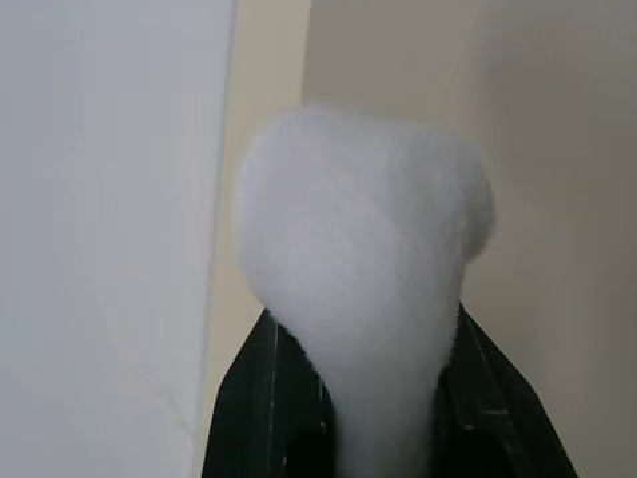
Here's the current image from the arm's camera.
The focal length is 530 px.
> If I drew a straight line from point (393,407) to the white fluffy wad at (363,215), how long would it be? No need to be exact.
23 mm
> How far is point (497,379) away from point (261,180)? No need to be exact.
39 mm
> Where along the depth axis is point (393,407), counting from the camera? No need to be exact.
61 mm
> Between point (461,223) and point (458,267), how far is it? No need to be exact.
6 mm
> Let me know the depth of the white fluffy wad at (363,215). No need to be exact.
62 mm
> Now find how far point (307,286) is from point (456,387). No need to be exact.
21 mm
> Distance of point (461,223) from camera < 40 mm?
No
